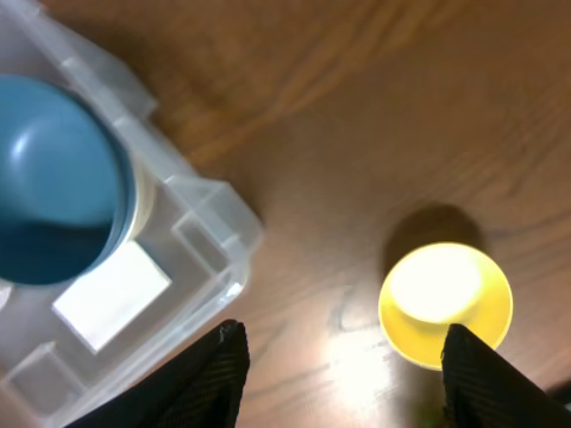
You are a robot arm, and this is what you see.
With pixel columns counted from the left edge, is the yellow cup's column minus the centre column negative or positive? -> Positive.
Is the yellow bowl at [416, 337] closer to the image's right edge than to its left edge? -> Yes.
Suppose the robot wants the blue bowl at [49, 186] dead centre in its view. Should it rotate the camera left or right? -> Left.
